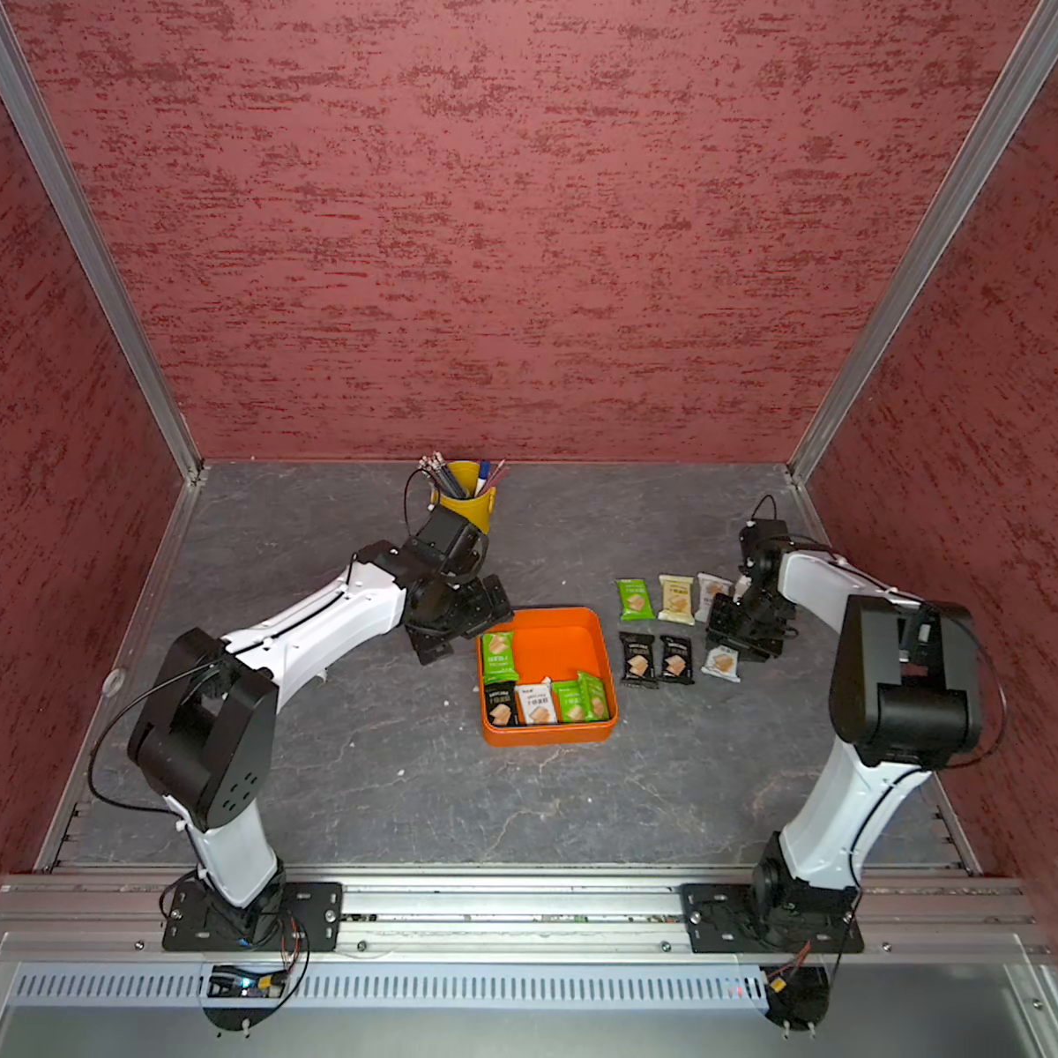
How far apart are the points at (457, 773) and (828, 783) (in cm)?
45.2
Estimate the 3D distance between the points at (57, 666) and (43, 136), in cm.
68.8
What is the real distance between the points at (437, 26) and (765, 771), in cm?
101.9
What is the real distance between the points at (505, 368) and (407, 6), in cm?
51.3
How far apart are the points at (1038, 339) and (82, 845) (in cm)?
132.5
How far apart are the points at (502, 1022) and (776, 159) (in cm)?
109.9
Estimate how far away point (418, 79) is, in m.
0.76
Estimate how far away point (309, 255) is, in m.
0.94
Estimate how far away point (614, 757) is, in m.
0.88
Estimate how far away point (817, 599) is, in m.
0.66
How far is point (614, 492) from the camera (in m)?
1.20
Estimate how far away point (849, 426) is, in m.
1.13
